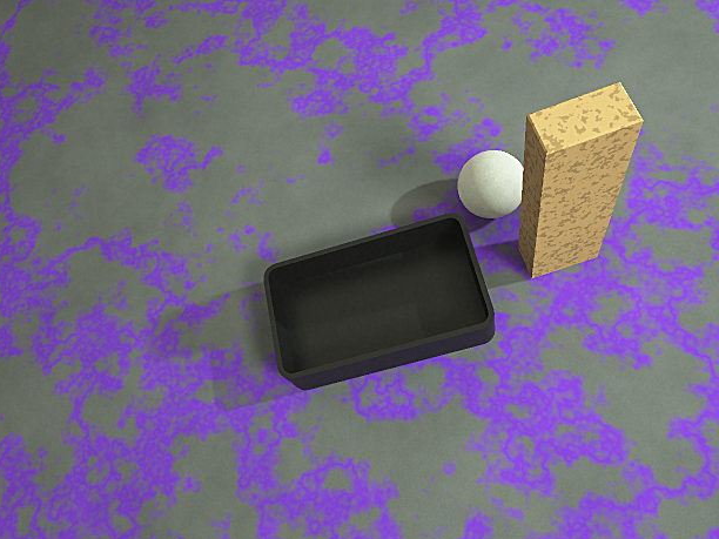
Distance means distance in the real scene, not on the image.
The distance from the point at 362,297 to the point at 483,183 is 97 millimeters.
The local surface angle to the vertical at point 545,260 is 0°.
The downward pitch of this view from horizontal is 64°.
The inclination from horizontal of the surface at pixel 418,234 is 90°.
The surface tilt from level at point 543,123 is 0°.
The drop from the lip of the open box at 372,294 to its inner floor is 26 millimeters.
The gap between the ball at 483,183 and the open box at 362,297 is 10 millimeters.
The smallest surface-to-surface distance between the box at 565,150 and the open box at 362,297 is 27 millimeters.
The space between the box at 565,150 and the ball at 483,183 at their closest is 16 millimeters.
